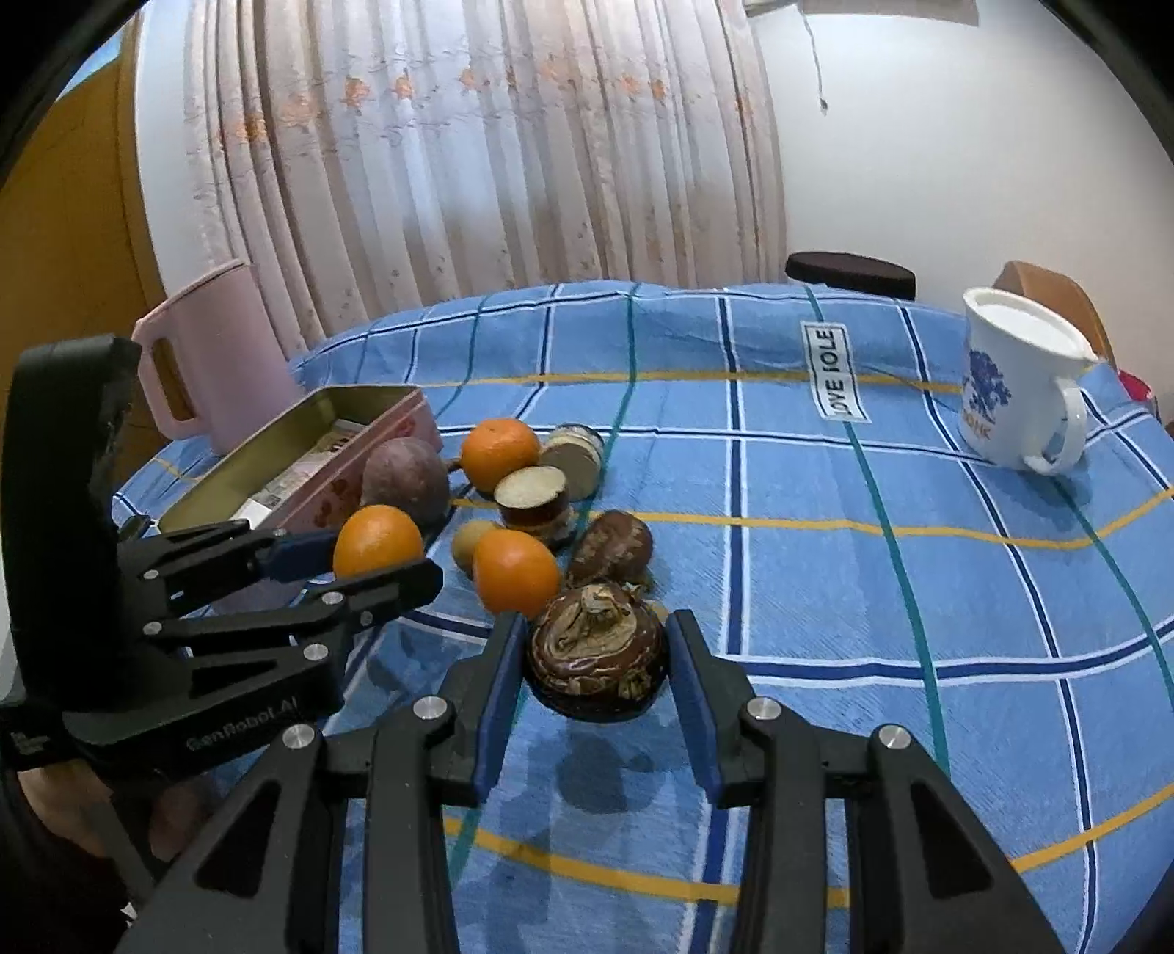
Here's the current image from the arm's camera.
The physical width of the brown fruit @ [596, 647] comes out to 3.5 cm.
Of the brown fruit @ [596, 647] and the pink jug, the more distant from the viewpoint is the pink jug.
